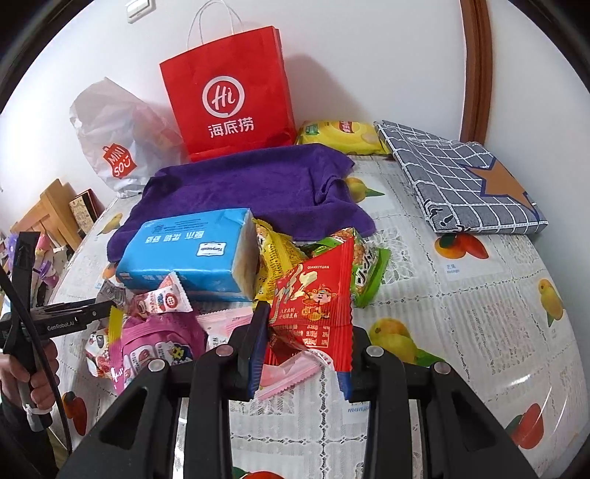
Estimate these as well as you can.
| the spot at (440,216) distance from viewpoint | 23.3 centimeters |
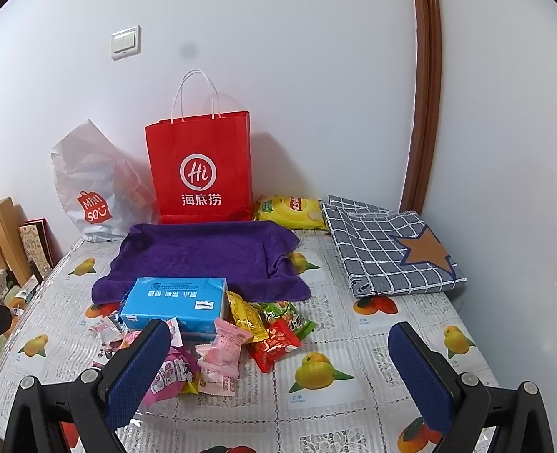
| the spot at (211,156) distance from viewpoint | 51.3 centimeters |
